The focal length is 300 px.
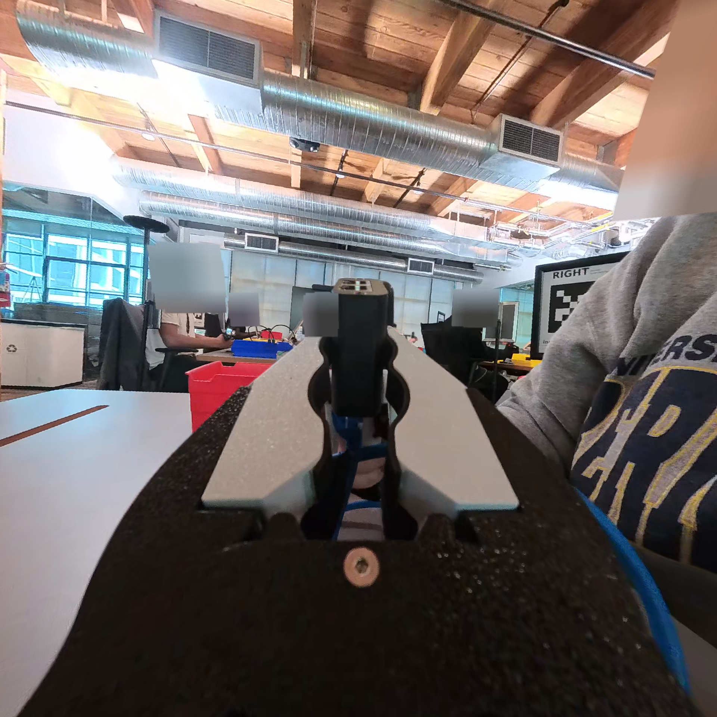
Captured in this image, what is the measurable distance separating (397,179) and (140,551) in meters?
5.29

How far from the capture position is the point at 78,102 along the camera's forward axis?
11.077 ft

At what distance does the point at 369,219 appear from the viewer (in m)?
4.89

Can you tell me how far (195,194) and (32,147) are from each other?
1717mm

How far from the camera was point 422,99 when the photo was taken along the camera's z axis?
2989mm

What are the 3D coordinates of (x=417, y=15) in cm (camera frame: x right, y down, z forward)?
(46.4, -271.1, 237.5)

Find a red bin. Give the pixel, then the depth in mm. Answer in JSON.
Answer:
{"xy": [217, 388], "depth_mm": 395}

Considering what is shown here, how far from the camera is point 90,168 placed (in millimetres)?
3803

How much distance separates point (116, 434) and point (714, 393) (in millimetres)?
653

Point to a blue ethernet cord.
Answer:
[640, 582]

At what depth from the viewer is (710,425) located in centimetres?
22.0

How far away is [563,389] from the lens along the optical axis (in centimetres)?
37.5

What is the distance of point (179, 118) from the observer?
11.001 feet

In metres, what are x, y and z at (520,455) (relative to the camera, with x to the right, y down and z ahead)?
(0.040, 0.024, 0.074)

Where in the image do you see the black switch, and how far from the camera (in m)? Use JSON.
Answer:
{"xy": [357, 368], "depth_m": 0.120}

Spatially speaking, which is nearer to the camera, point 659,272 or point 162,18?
point 659,272

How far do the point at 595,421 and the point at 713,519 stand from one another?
0.13 metres

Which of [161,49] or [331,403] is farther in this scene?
[161,49]

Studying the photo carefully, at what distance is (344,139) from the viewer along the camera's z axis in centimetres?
264.8

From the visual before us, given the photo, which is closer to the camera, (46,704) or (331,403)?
(46,704)
